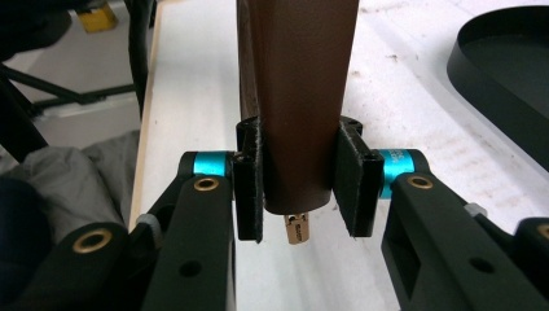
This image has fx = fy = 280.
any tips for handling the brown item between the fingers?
Grip it just firmly enough to hold it, so the soft-looking sides don't get crushed or scuffed.
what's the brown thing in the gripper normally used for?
holding small items
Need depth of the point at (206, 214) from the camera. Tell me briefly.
Approximately 6.4 cm.
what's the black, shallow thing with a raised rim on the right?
a tray or shallow pan
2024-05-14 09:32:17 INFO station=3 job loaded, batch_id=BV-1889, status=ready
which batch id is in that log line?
The batch id is BV-1889.
